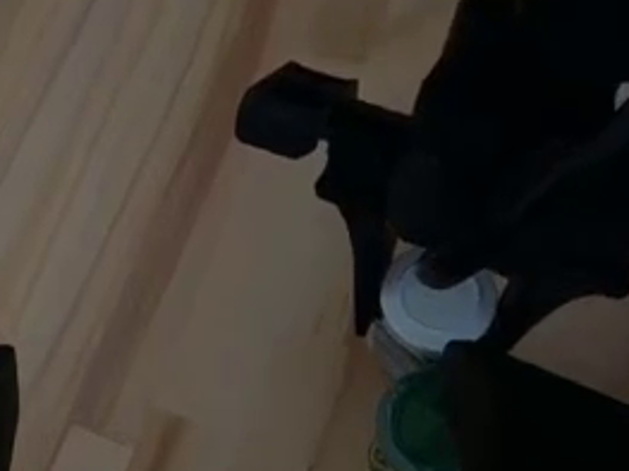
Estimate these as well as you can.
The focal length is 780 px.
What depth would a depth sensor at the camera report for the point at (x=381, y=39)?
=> Approximately 0.509 m.
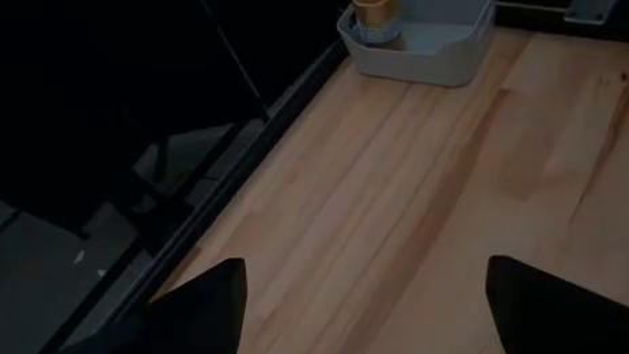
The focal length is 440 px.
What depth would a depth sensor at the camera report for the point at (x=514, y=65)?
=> Approximately 0.588 m.
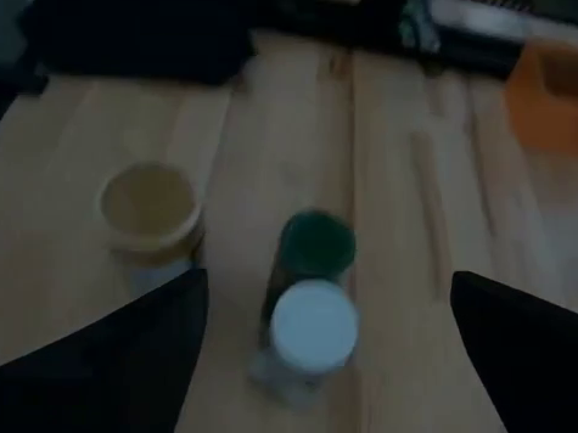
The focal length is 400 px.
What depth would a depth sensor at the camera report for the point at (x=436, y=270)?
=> Approximately 0.355 m.
